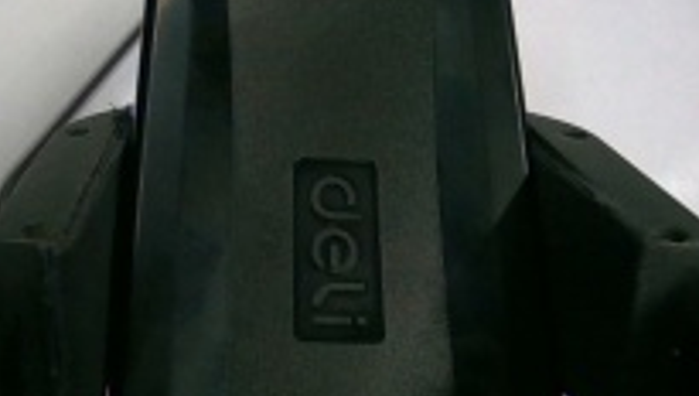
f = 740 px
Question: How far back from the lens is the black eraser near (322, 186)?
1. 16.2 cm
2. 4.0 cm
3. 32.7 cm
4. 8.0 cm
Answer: 4. 8.0 cm

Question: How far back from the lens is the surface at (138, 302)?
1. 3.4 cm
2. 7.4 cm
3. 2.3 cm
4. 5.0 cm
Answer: 2. 7.4 cm

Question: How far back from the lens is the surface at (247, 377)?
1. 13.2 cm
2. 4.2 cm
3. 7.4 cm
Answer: 3. 7.4 cm

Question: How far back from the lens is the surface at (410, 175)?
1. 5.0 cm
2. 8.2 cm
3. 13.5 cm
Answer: 2. 8.2 cm

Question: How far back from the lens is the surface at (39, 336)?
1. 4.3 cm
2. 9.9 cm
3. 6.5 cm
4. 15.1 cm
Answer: 3. 6.5 cm

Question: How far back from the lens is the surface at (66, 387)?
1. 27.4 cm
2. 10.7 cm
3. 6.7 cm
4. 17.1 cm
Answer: 3. 6.7 cm

